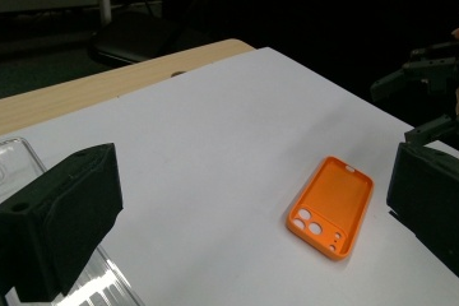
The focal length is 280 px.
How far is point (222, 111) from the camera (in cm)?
44.0
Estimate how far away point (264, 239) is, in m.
0.297
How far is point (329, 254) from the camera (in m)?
0.293
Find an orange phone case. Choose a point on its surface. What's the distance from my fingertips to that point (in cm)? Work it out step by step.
Where the fingertips would meet: at (262, 169), depth ≈ 11.2 cm
Orange phone case: at (324, 219), depth ≈ 33.0 cm
Forward = object depth - fingertip depth = 33.0 - 11.2 = 21.8 cm
Right of the fingertips ≈ 9.6 cm
Down from the fingertips ≈ 7.4 cm
Straight-line distance = √(forward² + right² + down²) = √(21.8² + 9.6² + 7.4²) = 24.9 cm
